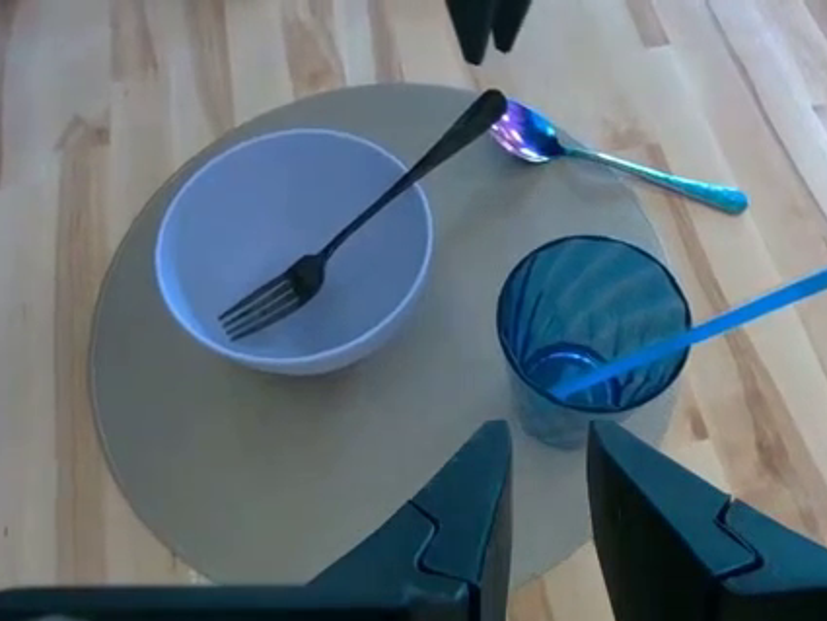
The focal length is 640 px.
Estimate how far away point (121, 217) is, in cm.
43.3
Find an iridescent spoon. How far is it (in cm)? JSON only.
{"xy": [526, 133], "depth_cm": 45.1}
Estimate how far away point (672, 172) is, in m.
0.462
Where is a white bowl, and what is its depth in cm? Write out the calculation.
Pixel: (275, 195)
Edges: (163, 223), (424, 276)
Size in pixels = √((424 - 163)² + (276 - 223)²) = 266 px
Actual size ≈ 14.4 cm
Distance from the camera = focal length · actual size / size in pixels = 640 · 14.4 / 266 = 34.6 cm
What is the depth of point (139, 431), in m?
0.373
